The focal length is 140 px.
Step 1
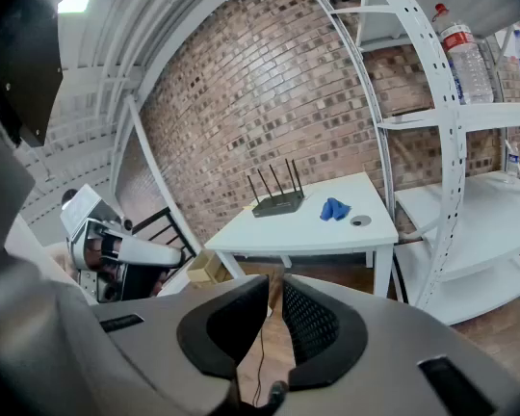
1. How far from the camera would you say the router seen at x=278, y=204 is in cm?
71.9
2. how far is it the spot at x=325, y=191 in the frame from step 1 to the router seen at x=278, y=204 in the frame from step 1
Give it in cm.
27.6
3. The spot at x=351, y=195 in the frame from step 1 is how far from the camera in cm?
56.5
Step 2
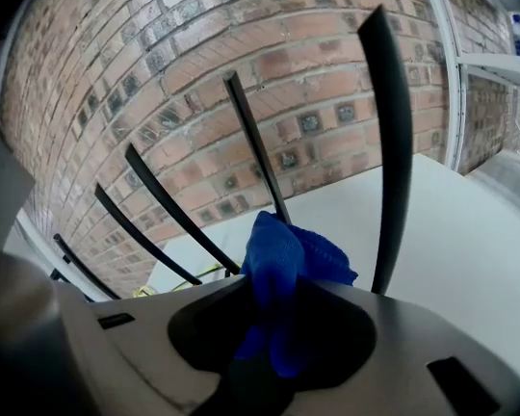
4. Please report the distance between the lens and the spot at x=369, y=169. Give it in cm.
30.2
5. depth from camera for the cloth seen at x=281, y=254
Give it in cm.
9.7
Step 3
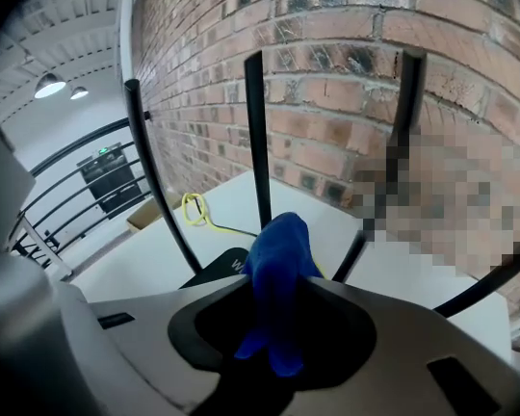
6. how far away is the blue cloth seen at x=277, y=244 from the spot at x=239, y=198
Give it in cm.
24.3
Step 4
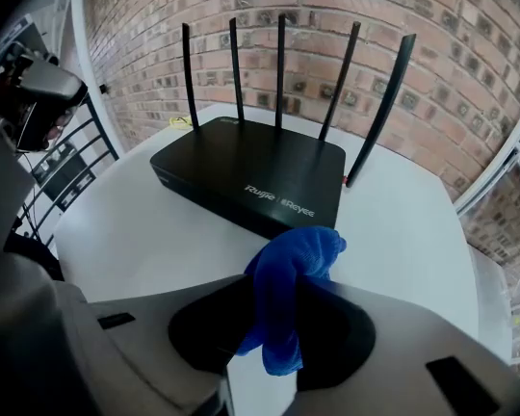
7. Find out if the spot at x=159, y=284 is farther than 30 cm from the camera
Nope.
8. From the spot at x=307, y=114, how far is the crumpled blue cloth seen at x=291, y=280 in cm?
44.9
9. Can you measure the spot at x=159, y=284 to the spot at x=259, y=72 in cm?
53.7
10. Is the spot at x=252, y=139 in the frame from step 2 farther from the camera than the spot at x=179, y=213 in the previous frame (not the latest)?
Nope.
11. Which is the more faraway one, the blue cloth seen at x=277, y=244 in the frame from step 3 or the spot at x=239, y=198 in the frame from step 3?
spot at x=239, y=198 in the frame from step 3
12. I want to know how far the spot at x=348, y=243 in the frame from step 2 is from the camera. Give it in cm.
19.9
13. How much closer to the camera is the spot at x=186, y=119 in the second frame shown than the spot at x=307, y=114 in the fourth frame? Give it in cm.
11.6
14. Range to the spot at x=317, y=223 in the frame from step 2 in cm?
25.7
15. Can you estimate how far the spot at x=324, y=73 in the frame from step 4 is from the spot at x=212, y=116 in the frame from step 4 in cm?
33.8
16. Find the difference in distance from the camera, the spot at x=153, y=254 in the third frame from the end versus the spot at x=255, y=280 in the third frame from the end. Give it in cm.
8.4
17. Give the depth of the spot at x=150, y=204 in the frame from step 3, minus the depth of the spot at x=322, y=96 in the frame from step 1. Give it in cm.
51.6
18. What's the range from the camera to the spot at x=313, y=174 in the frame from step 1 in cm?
92.0
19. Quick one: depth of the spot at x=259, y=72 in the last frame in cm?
33.5
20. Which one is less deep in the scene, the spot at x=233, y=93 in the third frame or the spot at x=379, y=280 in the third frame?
spot at x=379, y=280 in the third frame
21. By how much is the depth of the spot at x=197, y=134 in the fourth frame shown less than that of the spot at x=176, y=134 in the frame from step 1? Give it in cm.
116.2
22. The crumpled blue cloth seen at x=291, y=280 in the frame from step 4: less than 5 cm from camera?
Nope.
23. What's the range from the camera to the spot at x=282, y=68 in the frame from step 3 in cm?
21.4
